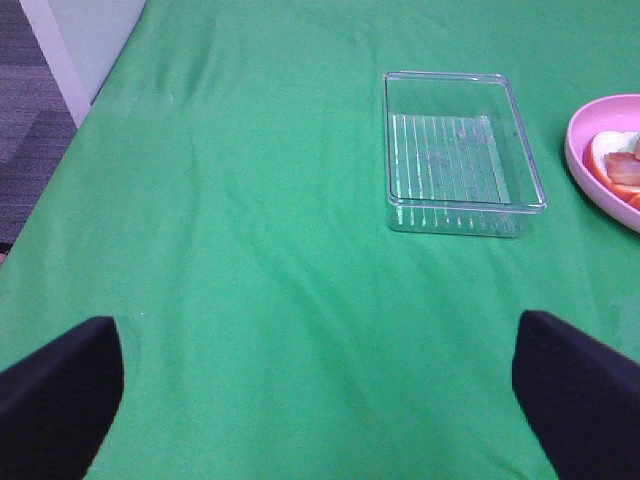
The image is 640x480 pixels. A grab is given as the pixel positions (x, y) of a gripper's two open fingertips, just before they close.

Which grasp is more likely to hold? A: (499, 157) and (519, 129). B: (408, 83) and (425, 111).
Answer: B

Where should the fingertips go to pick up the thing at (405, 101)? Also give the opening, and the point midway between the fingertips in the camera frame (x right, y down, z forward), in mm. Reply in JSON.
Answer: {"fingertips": [[483, 140], [536, 146]], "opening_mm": 53, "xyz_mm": [196, -77, 508]}

